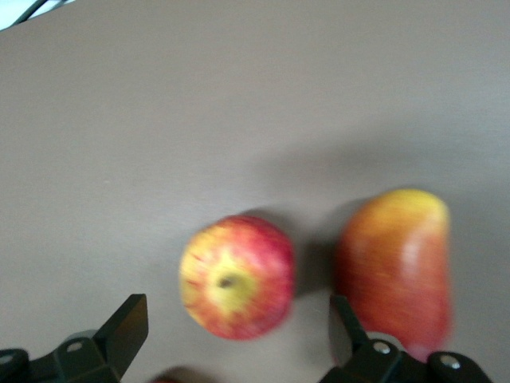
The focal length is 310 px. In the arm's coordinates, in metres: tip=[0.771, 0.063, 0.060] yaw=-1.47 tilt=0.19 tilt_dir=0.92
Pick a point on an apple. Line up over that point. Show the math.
Apple: pixel (237, 261)
Spot straight below the gripper: (238, 311)
Gap right in the image: about 0.001 m
Gap up in the image: about 0.027 m
Image right, in the arm's axes = (cos(yaw), sin(yaw)) = (cos(-1.47), sin(-1.47)) = (0.101, -0.995)
Image up, in the arm's axes = (-sin(yaw), cos(yaw)) = (0.995, 0.101)
Move = gap right * image right + gap up * image up = 0.001 * (0.101, -0.995) + 0.027 * (0.995, 0.101) = (0.027, 0.002) m
Goal = tip + move = (0.771, 0.063) + (0.027, 0.002) = (0.798, 0.065) m
Distance to move = sqrt(0.027^2 + 0.002^2) = 0.027 m
Lined up before the move (within 0.02 m)? 0.027 >= 0.02, so no
